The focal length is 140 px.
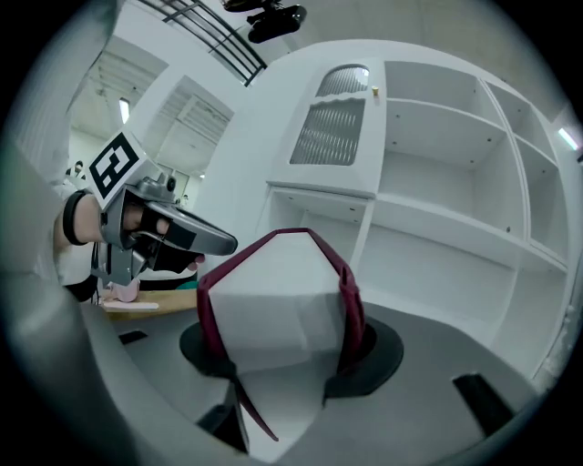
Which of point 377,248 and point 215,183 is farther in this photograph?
point 215,183

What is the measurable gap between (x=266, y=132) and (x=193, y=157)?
3.937 meters

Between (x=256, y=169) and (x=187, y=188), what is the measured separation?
5.512 metres

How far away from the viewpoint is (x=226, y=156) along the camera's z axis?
1.126 meters

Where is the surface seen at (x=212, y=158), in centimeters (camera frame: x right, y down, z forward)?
(-87.6, -79.2, 130.6)

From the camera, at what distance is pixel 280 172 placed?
369 mm

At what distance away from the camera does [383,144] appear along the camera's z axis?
0.238m

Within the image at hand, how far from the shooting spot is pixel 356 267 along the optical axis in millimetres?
249

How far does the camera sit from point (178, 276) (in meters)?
0.681

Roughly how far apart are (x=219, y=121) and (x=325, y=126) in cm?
243.6

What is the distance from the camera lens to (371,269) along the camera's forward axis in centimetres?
44.0

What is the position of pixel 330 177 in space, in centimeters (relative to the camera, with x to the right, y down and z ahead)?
(8.5, -11.7, 29.1)

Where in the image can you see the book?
(278,305)

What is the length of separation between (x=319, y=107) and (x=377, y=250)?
0.516 meters

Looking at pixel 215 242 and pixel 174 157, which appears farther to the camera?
pixel 174 157

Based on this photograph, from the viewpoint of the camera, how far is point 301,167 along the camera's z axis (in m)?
0.334

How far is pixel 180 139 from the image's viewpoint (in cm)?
238.8

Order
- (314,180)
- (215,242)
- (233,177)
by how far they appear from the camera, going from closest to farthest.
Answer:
(215,242) < (314,180) < (233,177)
